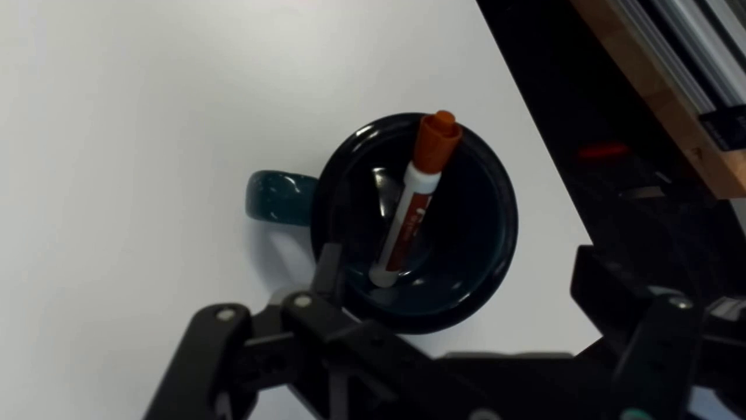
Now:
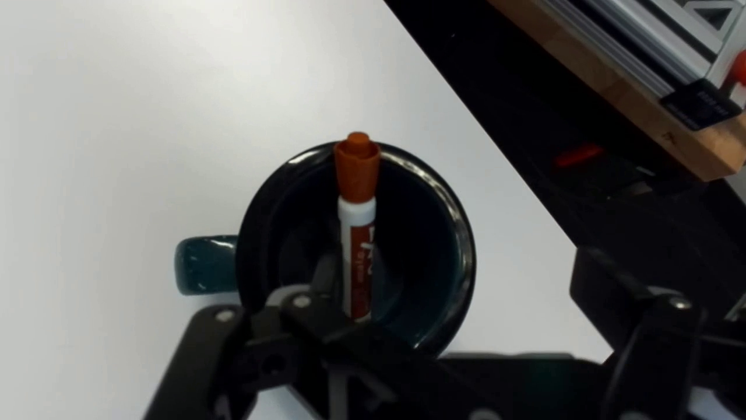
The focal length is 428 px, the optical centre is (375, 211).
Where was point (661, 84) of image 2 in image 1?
[704, 101]
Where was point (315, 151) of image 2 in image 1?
[398, 118]
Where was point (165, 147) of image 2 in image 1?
[237, 80]
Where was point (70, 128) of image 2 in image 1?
[150, 45]
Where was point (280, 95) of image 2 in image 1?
[350, 48]
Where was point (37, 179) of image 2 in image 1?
[115, 89]
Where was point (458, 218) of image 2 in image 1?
[509, 205]
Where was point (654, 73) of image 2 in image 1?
[702, 90]
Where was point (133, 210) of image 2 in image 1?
[201, 135]
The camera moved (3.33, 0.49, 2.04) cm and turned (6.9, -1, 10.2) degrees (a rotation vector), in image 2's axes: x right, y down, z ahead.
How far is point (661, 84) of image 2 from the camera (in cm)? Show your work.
Same point in image 1: (704, 101)
Lens distortion: small
Corrected for the turn = (704, 101) rotated by (-6.9, 1, -10.2) degrees = (686, 98)
Shift in x = 686 - 661 = 25 px
Pixels from centre = 686 - 375 = 311 px
Depth = (focal length · move right - pixels from centre · move ahead) / shift = (428 · 3.33 - 311 · 2.04) / 25 = (1425.24 - 634.44) / 25 = 790.8 / 25 = 31.6 cm
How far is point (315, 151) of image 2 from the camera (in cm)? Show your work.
Same point in image 1: (398, 118)
Lens distortion: small
Corrected for the turn = (398, 118) rotated by (-6.9, 1, -10.2) degrees = (393, 167)
Shift in x = 393 - 315 = 78 px
Pixels from centre = 393 - 375 = 18 px
Depth = (focal length · move right - pixels from centre · move ahead) / shift = (428 · 3.33 - 18 · 2.04) / 78 = (1425.24 - 36.72) / 78 = 1388.52 / 78 = 17.8 cm
